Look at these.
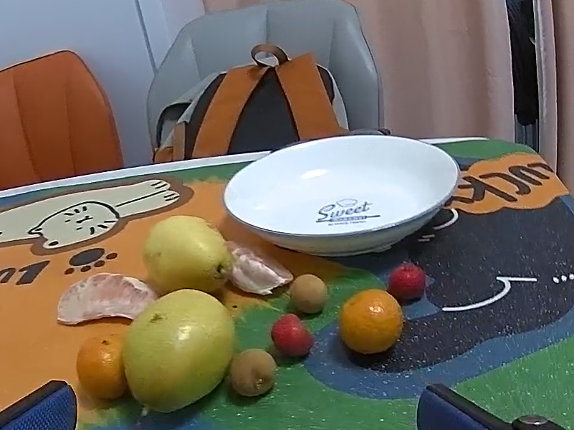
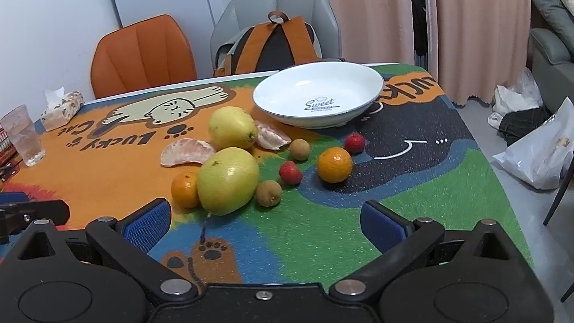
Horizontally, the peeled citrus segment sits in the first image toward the left.
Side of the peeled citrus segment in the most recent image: left.
